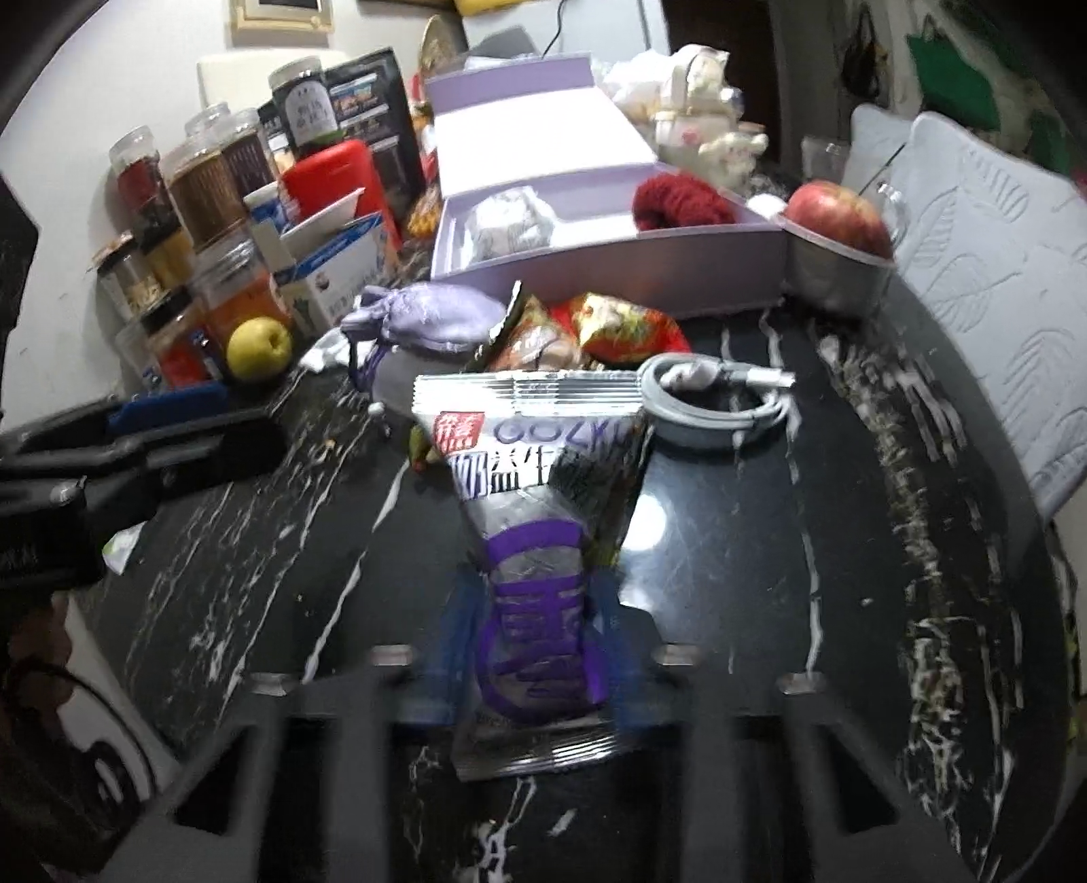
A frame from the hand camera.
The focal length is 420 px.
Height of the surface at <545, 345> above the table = 0.056 meters
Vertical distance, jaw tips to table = 0.017 meters
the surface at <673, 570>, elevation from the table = 0.000 meters
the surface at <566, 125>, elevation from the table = 0.103 meters
